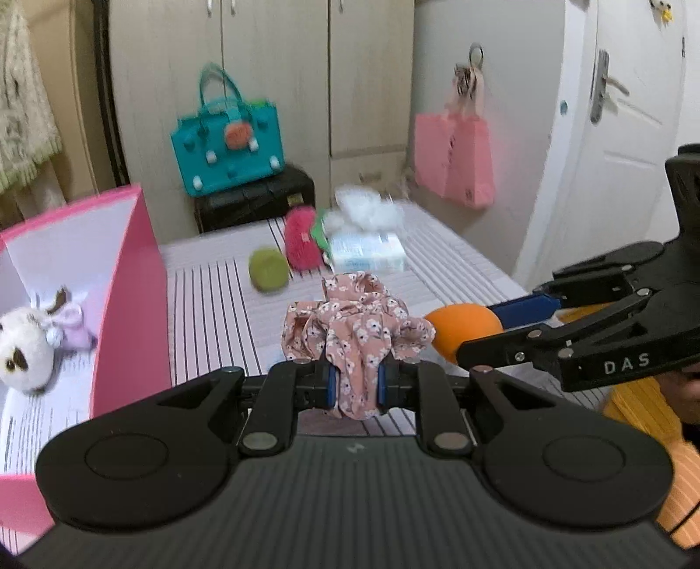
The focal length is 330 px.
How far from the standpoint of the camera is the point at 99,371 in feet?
0.34

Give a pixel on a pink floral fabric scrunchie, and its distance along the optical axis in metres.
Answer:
(357, 328), 0.130 metres

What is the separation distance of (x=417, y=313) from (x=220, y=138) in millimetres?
726

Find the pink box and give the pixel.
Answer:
(127,298)

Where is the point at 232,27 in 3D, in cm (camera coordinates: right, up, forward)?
(-35.9, 72.2, 72.4)

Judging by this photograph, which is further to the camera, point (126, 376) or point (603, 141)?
point (603, 141)

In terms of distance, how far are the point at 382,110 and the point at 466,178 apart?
0.46 meters

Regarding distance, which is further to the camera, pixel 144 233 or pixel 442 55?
pixel 442 55

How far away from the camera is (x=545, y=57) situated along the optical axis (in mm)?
574

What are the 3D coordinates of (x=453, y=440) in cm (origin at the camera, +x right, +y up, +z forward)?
(2.1, -3.5, 5.9)

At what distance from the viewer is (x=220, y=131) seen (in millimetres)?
745

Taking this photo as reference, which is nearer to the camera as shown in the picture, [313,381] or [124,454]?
[124,454]

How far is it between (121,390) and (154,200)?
98.4 centimetres

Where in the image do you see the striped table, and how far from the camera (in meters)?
(210, 302), 0.299 meters

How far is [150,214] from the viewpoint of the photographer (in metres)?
0.92

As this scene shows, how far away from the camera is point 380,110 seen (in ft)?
3.66

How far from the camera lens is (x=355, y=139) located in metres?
1.14

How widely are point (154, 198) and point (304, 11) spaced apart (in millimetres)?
773

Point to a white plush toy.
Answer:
[26,346]

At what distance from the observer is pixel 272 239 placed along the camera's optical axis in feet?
1.30

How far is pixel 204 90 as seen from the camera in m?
0.80
